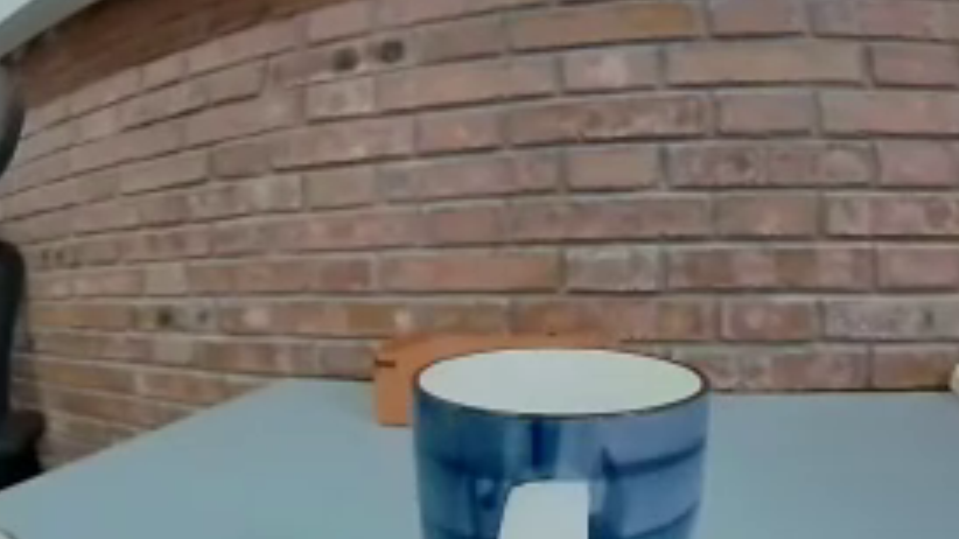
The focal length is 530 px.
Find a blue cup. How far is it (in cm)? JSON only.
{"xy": [498, 418], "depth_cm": 11.2}
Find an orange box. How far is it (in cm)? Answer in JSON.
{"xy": [397, 362], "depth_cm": 50.5}
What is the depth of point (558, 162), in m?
0.606
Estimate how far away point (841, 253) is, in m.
0.544
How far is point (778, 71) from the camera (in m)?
0.538
